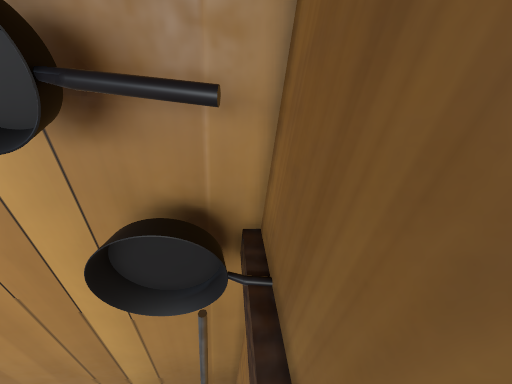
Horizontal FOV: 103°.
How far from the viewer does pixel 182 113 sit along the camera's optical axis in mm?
371

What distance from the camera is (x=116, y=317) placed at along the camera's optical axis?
0.710 meters

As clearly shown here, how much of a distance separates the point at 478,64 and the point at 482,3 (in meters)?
0.025

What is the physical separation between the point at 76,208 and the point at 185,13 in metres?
0.451

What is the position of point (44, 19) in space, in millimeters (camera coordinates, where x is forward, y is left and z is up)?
(283, 296, 241)

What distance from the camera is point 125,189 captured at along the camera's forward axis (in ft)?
1.450

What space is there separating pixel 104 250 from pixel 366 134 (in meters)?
0.472

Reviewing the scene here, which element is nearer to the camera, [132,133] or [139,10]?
[139,10]

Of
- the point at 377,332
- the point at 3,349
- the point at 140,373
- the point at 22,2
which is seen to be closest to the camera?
the point at 377,332

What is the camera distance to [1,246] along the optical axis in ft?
1.591

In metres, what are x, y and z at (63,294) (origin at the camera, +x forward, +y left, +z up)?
(0.609, 0.580, -0.309)

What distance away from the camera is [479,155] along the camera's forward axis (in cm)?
8.3

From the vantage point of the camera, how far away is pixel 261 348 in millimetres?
324

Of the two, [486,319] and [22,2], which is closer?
[486,319]

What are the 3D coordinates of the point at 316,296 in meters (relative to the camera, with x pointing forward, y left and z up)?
(0.222, -0.067, -0.115)

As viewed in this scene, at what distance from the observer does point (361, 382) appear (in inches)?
5.87

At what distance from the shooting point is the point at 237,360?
1.069 m

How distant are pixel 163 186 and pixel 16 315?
0.705m

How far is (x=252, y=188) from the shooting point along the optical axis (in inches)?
18.93

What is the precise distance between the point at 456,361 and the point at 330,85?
0.703 feet

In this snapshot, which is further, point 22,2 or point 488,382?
point 22,2

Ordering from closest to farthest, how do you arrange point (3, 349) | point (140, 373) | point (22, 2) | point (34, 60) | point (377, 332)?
point (377, 332) → point (34, 60) → point (22, 2) → point (3, 349) → point (140, 373)

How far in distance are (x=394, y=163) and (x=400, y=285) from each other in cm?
7.3
